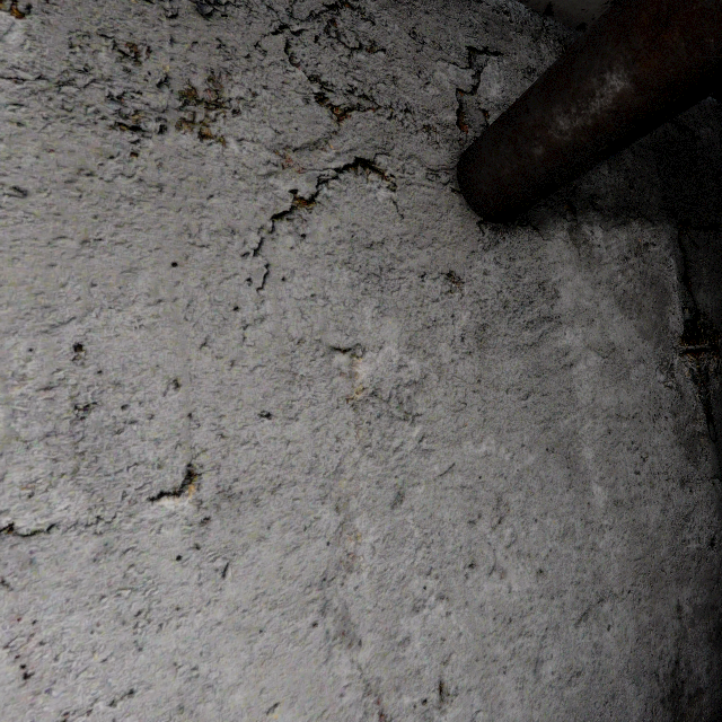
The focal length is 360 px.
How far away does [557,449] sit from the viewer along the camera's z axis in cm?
250

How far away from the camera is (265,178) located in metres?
1.90

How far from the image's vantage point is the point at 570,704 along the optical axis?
224 centimetres

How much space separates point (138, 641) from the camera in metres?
1.41

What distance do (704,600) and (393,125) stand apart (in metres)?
4.38

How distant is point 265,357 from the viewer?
1.77 meters

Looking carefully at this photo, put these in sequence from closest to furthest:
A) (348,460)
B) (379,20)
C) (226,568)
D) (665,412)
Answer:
(226,568)
(348,460)
(379,20)
(665,412)

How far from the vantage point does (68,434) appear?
1411 millimetres

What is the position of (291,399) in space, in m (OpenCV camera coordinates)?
(-0.34, 0.19, 1.79)

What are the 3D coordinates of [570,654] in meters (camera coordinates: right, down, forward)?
(1.33, 1.87, 2.29)

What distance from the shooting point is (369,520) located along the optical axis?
187cm

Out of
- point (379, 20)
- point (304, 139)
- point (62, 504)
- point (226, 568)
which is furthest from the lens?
point (379, 20)

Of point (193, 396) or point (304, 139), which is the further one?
point (304, 139)

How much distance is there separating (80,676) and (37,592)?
349 mm

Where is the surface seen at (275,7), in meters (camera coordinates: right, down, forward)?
(-0.49, -2.02, 2.07)

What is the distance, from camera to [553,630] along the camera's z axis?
2266mm

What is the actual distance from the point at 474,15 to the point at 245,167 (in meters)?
2.41

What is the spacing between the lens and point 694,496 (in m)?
3.10

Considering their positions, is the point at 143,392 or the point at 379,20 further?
the point at 379,20

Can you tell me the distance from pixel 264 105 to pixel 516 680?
3544 millimetres

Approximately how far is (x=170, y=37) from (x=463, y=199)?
6.04 ft

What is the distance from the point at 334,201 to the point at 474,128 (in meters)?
1.36

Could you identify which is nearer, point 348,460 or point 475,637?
point 348,460
